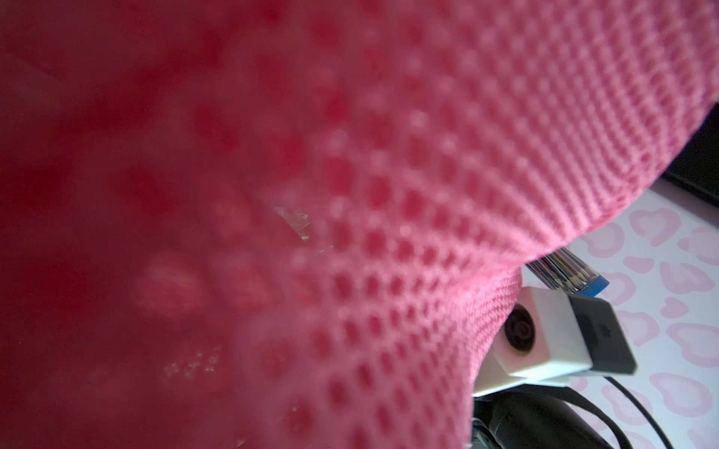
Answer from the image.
What is the depth value of the spot at pixel column 632, row 231? [m]
0.488
Where along the depth axis is the spot at pixel column 576, row 270, counting from the camera? [m]
0.405
Estimate the camera's range to the spot at pixel column 636, row 249. [m]
0.487
Say the depth of the spot at pixel column 625, row 270. [m]
0.500
I'd like the distance from the camera to the spot at pixel column 628, row 307. [m]
0.501
Hey, which is nearer the camera, the spot at pixel column 319, row 385 or the spot at pixel column 618, row 296?
spot at pixel column 319, row 385
How distant is the spot at pixel column 576, row 270 from the spot at pixel column 636, row 249? [m]
0.208
